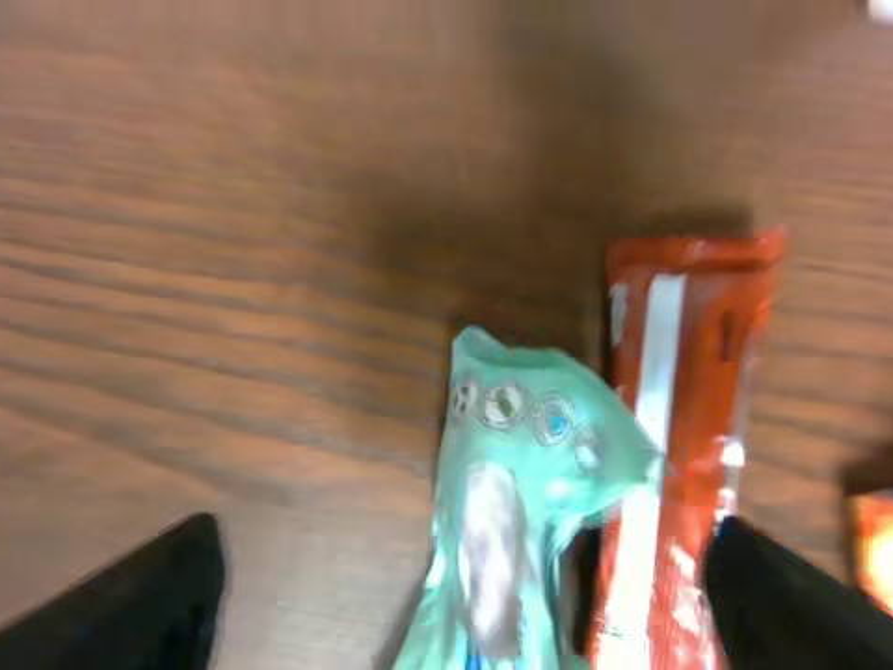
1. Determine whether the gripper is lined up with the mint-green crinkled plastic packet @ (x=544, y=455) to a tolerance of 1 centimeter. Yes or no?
no
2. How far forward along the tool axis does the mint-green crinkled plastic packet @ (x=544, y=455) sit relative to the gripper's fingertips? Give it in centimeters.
4.9 centimeters
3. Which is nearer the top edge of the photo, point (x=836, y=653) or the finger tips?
the finger tips
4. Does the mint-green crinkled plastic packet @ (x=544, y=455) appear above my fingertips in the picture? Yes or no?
yes
